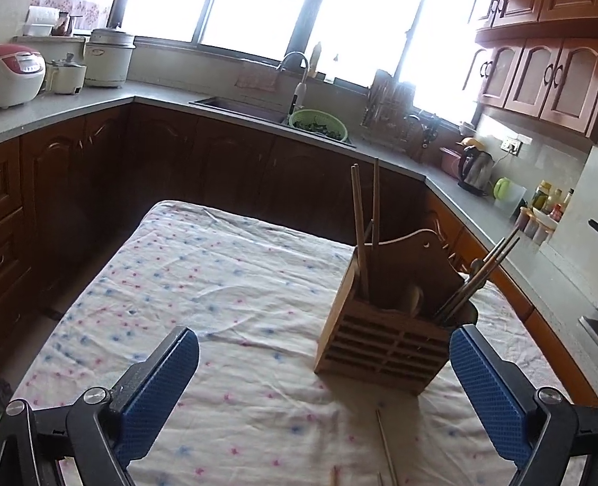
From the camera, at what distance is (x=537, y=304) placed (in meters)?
0.60

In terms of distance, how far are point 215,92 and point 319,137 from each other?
2.594 ft

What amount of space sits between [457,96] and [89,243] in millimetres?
2165

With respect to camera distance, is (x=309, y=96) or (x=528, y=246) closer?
(x=528, y=246)

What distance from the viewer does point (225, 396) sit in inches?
11.69

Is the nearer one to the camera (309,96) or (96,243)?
(96,243)

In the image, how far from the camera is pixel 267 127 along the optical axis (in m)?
1.33

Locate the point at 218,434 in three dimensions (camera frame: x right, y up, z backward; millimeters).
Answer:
(-76, -175, -257)

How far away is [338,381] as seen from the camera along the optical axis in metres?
0.35

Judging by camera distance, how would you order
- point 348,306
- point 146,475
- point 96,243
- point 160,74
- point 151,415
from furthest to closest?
point 160,74 > point 96,243 > point 348,306 > point 146,475 > point 151,415

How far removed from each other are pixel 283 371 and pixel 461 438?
0.23 m

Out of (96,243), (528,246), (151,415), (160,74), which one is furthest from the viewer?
(160,74)

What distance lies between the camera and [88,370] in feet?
0.85

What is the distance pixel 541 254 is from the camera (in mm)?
929

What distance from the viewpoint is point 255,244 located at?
1.849ft

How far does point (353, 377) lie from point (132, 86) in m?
1.79

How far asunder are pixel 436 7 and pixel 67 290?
8.096 feet

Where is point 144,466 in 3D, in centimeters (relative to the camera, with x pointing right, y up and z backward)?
(-13.2, -18.5, -20.3)

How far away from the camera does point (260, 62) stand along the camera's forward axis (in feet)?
5.49

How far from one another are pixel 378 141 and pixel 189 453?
1704mm

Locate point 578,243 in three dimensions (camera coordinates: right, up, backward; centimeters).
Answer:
(90.7, -0.7, -77.7)

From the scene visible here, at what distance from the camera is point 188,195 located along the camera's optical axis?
1.47 meters
